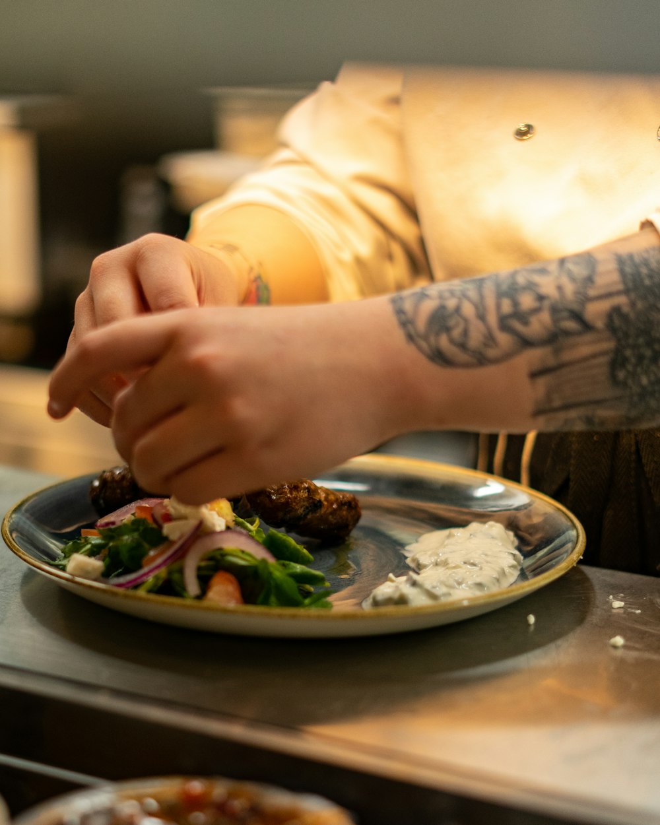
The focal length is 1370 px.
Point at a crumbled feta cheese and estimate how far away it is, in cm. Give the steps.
Position in the image: (197, 515)
Edges: (168, 505), (226, 527)
Size in the image = √((226 − 168)² + (527 − 505)²) = 62 px
Physical size ≈ 2.8 cm
Distance from the camera = focal length × physical size ÷ size in the image = 1370 × 2.8 ÷ 62 = 61.9 cm
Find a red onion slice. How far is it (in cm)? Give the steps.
Position in the image: (158, 563)
Edges: (114, 587), (200, 525)
Size in the image = √((200 − 114)² + (587 − 525)²) = 106 px
Physical size ≈ 4.6 cm
Distance from the camera = focal length × physical size ÷ size in the image = 1370 × 4.6 ÷ 106 = 59.5 cm
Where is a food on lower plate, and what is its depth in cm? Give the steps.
Position in the image: (195, 556)
Edges: (69, 541), (324, 576)
Size in the image = √((324 − 69)² + (576 − 541)²) = 257 px
Physical size ≈ 11.4 cm
Distance from the camera = focal length × physical size ÷ size in the image = 1370 × 11.4 ÷ 257 = 60.8 cm
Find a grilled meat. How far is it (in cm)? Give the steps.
Position in the image: (264, 505)
Edges: (92, 488), (359, 515)
Size in the image = √((359 − 92)² + (515 − 488)²) = 268 px
Physical size ≈ 13.6 cm
Distance from the camera = focal length × physical size ÷ size in the image = 1370 × 13.6 ÷ 268 = 69.5 cm
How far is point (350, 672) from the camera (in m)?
0.567
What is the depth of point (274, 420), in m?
0.527
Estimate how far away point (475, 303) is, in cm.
57.2
